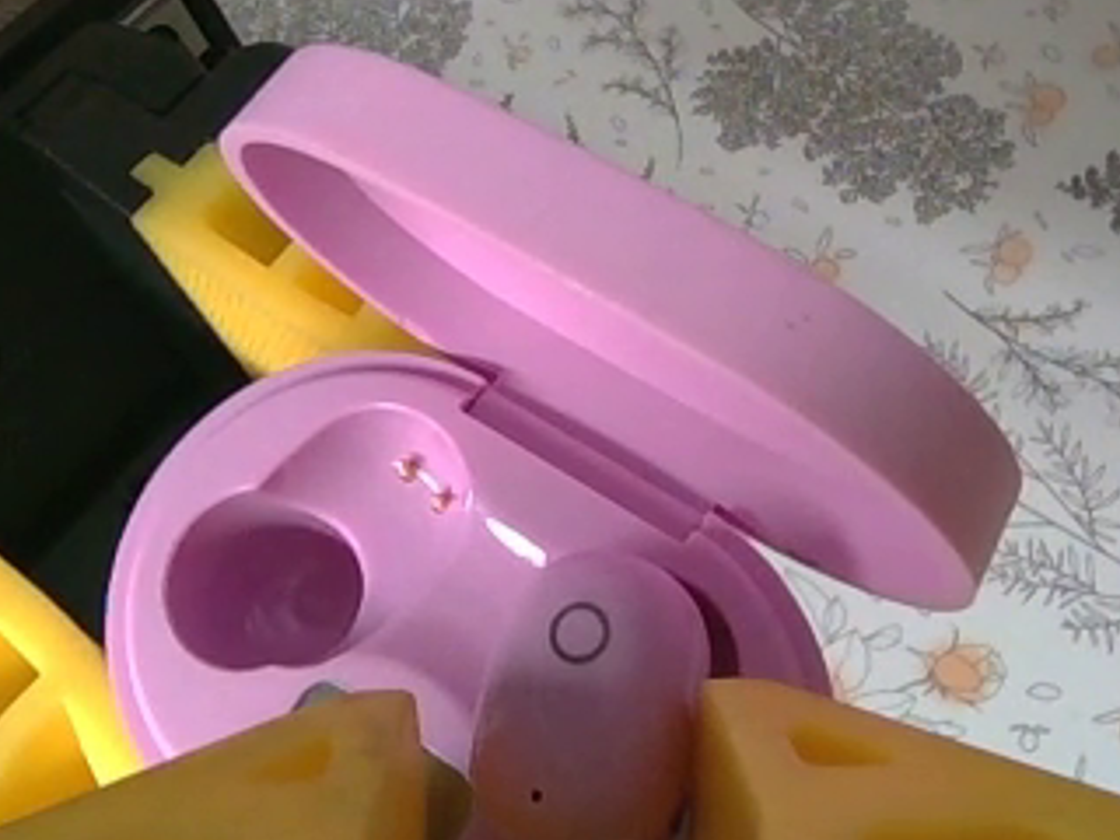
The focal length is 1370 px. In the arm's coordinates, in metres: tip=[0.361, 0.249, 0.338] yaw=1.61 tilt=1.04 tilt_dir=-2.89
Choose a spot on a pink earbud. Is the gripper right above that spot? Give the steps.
Pink earbud: at (589, 705)
Going straight down, the gripper lands at: (563, 750)
Offset right in the image ≈ 0.003 m
Offset up in the image ≈ 0.002 m
Image right, in the arm's axes = (cos(yaw), sin(yaw)) = (cos(1.61), sin(1.61)) = (-0.039, 0.999)
Image up, in the arm's axes = (-sin(yaw), cos(yaw)) = (-0.999, -0.039)
Move = offset right · image right + offset up · image up = 0.003 · (-0.039, 0.999) + 0.002 · (-0.999, -0.039) = (-0.002, 0.003) m
New position = tip + move = (0.361, 0.249) + (-0.002, 0.003) = (0.359, 0.252) m
Distance to move = √((-0.002)² + 0.003²) = 0.004 m
Lined up (within 0.02 m)? 0.004 < 0.02, so yes
